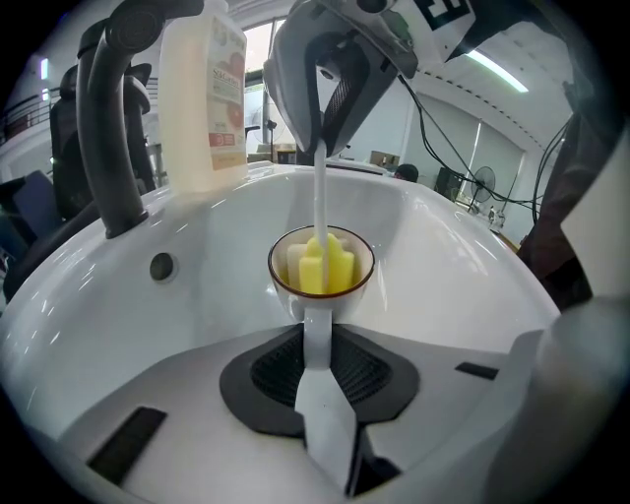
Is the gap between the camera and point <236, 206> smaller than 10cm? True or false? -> false
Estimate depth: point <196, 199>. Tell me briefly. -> From where the picture was taken, point <196, 199> is about 12.4cm away.
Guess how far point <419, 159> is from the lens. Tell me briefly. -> In this image, the depth of point <419, 159> is roughly 256.6cm.
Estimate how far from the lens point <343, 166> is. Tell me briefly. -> Looking through the camera, point <343, 166> is about 83.8cm away.
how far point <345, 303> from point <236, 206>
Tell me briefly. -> Between point <345, 303> and point <236, 206>, the distance is 16.1cm.
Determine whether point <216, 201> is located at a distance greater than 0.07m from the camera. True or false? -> true
